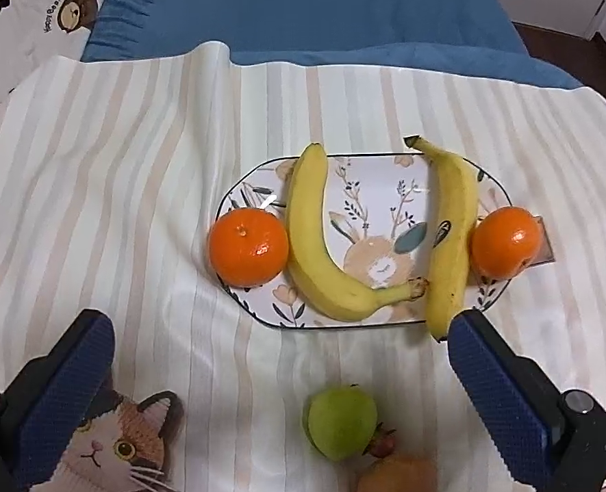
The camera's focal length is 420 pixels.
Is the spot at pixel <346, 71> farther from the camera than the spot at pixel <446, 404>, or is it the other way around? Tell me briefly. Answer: The spot at pixel <346, 71>.
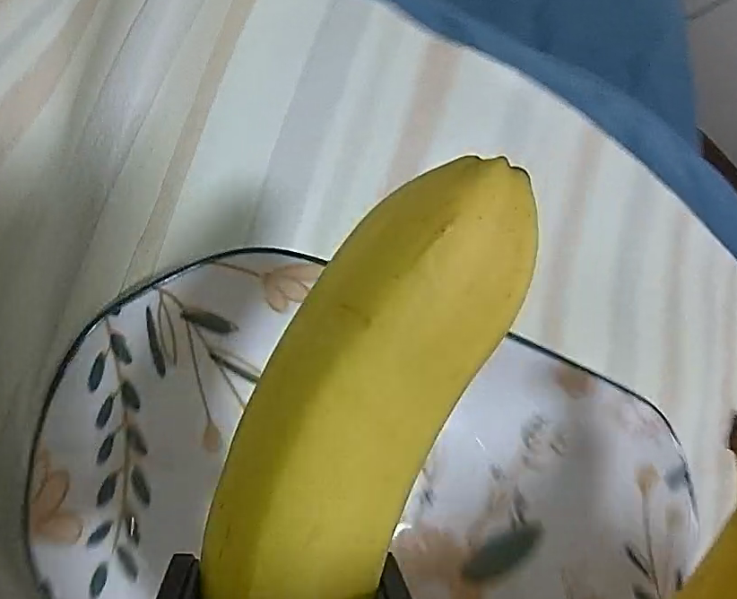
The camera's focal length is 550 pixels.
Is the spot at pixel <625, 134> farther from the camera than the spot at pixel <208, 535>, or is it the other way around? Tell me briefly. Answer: The spot at pixel <625, 134>.
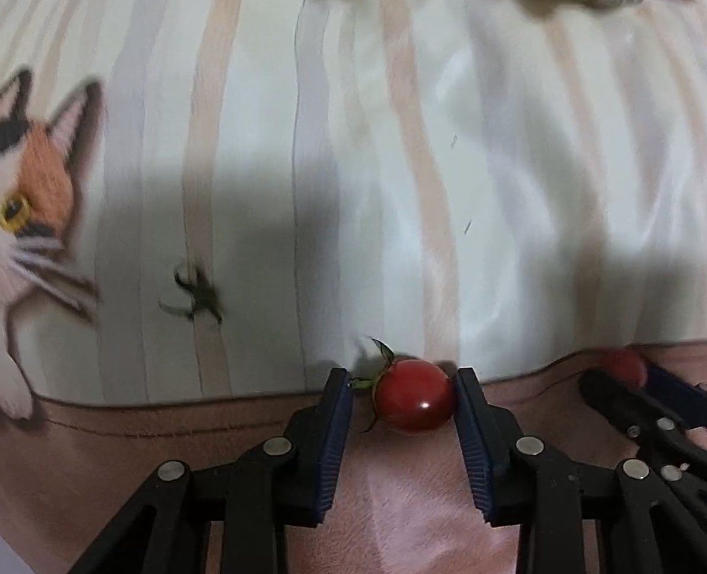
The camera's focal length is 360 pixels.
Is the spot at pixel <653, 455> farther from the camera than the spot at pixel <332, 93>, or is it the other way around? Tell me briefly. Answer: The spot at pixel <332, 93>.
